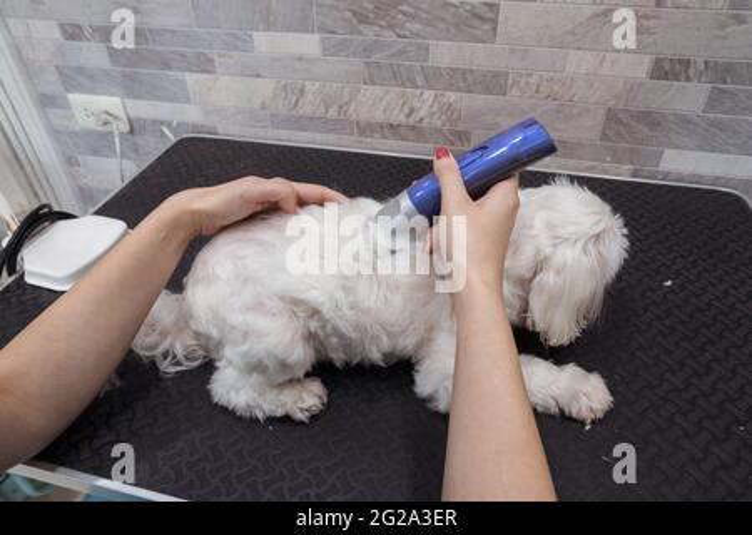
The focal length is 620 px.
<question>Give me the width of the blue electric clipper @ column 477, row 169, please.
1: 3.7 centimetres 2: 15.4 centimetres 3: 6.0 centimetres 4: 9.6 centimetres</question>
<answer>1</answer>
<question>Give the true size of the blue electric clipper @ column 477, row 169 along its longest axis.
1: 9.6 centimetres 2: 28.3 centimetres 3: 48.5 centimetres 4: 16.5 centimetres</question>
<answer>4</answer>
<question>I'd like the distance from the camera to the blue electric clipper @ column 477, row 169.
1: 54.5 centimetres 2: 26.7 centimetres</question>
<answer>1</answer>
